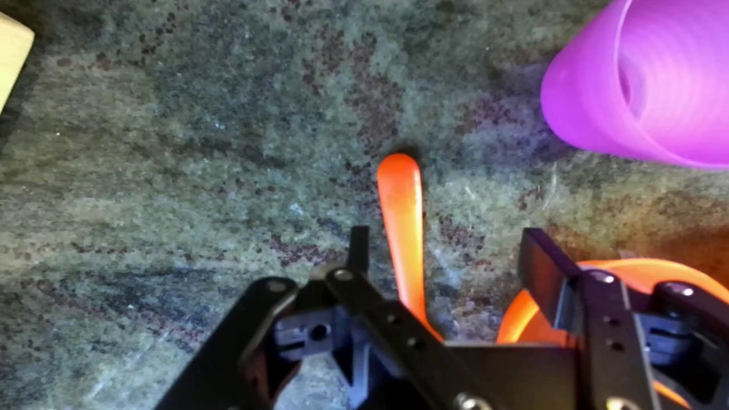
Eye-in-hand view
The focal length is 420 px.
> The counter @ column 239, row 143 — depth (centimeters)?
I'd say 22 centimeters.
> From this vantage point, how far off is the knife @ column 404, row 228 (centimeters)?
22 centimeters.
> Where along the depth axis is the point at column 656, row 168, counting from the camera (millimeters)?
The depth is 224 millimeters.
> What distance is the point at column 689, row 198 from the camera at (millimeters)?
Around 226 millimeters.
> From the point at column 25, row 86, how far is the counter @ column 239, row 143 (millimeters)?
Just about 114 millimeters.
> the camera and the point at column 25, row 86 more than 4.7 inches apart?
yes
